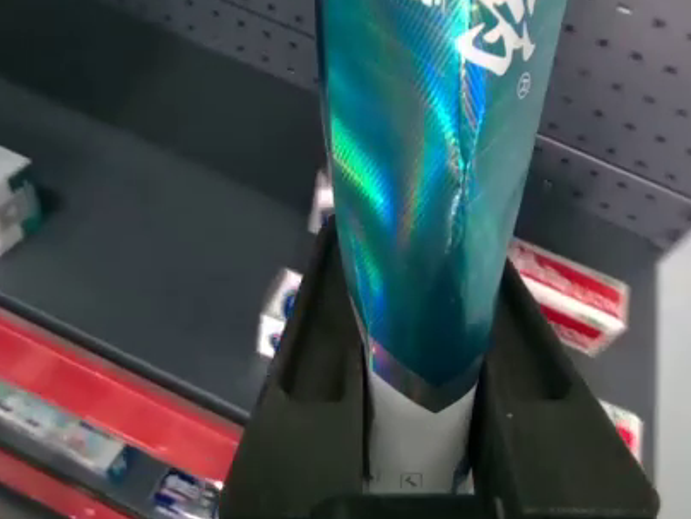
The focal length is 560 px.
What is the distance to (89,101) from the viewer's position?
1.414 ft

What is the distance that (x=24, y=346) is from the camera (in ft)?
1.035

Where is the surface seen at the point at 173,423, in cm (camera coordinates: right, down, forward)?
(-9.2, 8.9, 30.7)

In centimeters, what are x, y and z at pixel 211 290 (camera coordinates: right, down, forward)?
(-8.2, 1.9, 34.9)

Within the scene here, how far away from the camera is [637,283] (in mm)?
417

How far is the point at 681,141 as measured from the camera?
38.8 centimetres

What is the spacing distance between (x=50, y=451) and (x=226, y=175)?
1.458 feet

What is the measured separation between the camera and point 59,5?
1.632 ft

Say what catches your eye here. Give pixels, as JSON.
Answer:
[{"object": "box", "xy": [447, 112]}]

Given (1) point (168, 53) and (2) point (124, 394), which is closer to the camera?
(2) point (124, 394)

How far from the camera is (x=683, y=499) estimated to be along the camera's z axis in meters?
1.226

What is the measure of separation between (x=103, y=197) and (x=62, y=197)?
0.025 metres

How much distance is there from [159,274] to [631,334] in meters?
0.319

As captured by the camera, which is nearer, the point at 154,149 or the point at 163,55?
the point at 154,149

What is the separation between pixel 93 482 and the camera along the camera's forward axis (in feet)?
2.086

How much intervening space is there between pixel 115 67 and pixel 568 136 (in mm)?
368

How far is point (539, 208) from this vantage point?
445mm

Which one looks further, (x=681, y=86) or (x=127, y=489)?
(x=127, y=489)
